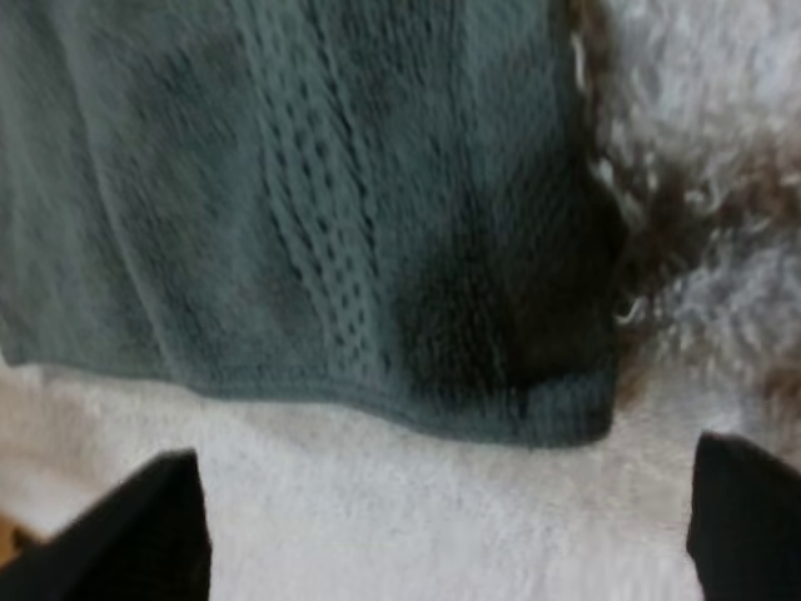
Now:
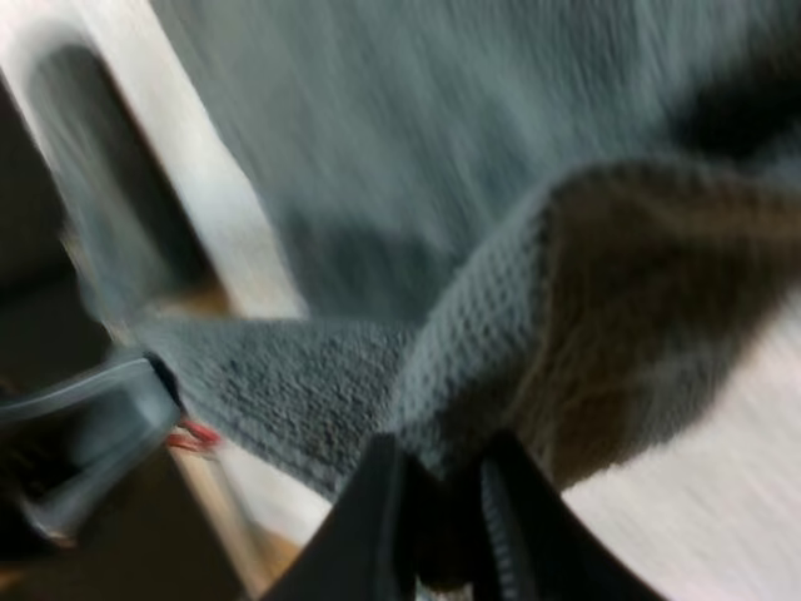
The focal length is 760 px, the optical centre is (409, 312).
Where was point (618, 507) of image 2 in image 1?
[242, 438]
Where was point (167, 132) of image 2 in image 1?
out of view
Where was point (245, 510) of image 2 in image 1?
out of view
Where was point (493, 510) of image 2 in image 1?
on the gripper
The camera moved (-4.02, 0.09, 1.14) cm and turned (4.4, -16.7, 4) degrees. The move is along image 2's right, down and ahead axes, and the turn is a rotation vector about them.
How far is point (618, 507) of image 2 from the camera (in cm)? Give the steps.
Same point in image 1: (242, 438)
Lens distortion: small
With the camera's turn undone = (242, 438) rotated by (-4.4, 16.7, -4) degrees = (477, 500)
Shift in x = 477 − 618 = -141 px
Pixels from centre = 477 − 409 = 68 px
Depth = (focal length × move right − pixels from centre × move ahead) ÷ shift = (760 × (-4.02) − 68 × 1.14) ÷ (-141) = (-3055.2 − 77.52) ÷ (-141) = -3132.72 ÷ (-141) = 22.2 cm
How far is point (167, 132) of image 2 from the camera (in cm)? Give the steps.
Same point in image 1: out of view, so can't triangulate
Estimated depth ≈ 39.5 cm
